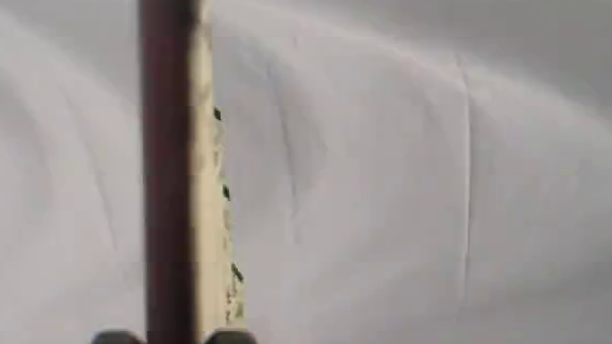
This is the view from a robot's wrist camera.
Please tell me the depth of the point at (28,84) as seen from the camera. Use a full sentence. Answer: The point at (28,84) appears at a camera distance of 1.25 metres.
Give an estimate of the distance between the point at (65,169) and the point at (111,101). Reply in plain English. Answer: Straight-line distance, the point at (65,169) to the point at (111,101): 0.16 metres.
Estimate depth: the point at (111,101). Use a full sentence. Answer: In camera coordinates, the point at (111,101) has a depth of 1.27 metres.
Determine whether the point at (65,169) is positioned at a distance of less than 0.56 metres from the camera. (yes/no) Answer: No.
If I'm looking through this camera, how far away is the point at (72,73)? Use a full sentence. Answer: Along the camera's viewing axis, the point at (72,73) is 1.24 metres out.
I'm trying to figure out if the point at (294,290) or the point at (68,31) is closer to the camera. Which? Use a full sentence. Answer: When the point at (294,290) and the point at (68,31) are compared by distance to the camera, the closer is the point at (68,31).
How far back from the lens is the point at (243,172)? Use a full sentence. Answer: The distance from the camera to the point at (243,172) comes out to 1.40 metres.
